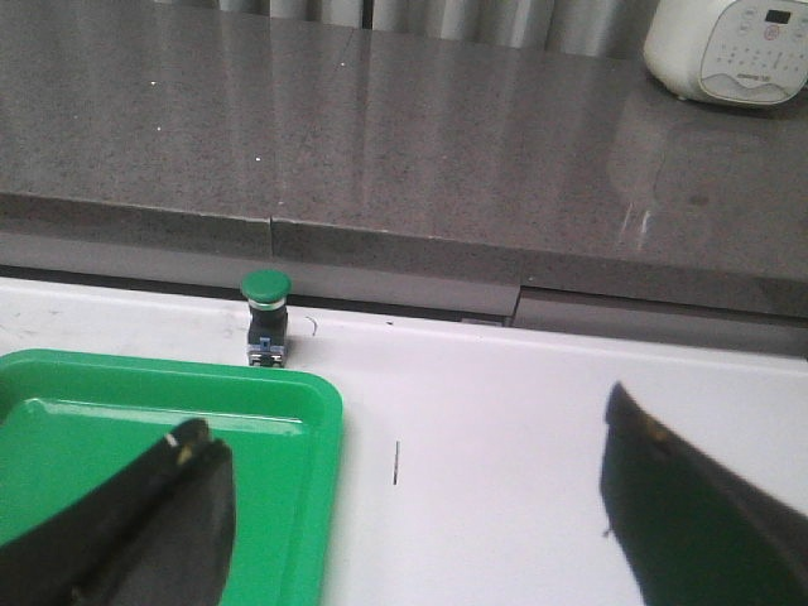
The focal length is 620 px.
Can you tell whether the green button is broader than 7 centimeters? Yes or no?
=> no
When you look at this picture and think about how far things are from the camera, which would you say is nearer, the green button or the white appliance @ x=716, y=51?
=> the green button
